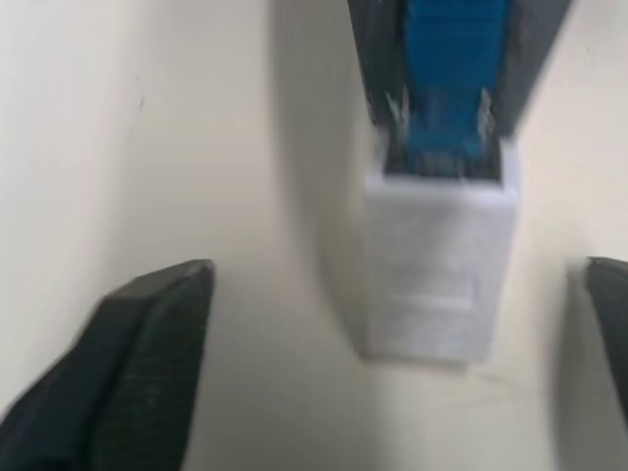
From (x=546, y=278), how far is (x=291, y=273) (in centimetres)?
4.5

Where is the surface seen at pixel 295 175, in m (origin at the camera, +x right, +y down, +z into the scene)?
(-0.003, -0.012, 0.112)

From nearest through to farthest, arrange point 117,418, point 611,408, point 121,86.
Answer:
point 117,418 → point 611,408 → point 121,86

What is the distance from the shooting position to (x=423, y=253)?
79 millimetres

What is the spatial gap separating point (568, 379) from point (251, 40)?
9.3 centimetres

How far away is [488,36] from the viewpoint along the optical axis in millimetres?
65

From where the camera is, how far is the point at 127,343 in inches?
2.73

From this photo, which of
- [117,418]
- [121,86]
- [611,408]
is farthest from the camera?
[121,86]

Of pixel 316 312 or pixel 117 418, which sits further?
pixel 316 312

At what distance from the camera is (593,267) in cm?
8.6

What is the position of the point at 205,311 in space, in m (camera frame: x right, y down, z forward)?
(-0.016, 0.011, 0.088)

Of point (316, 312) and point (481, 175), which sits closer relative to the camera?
point (481, 175)

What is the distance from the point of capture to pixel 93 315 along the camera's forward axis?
0.075 meters

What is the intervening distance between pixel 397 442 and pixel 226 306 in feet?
0.120

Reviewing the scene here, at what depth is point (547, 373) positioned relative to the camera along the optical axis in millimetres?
94

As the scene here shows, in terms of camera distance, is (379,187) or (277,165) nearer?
(379,187)

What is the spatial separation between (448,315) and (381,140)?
28 mm

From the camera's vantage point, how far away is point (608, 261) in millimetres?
86

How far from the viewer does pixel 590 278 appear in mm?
87

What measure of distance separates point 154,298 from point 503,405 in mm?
57

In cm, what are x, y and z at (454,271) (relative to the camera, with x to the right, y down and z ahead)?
(1.9, 0.5, 8.0)

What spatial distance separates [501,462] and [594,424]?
0.054ft

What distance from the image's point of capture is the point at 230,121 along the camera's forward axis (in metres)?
0.119
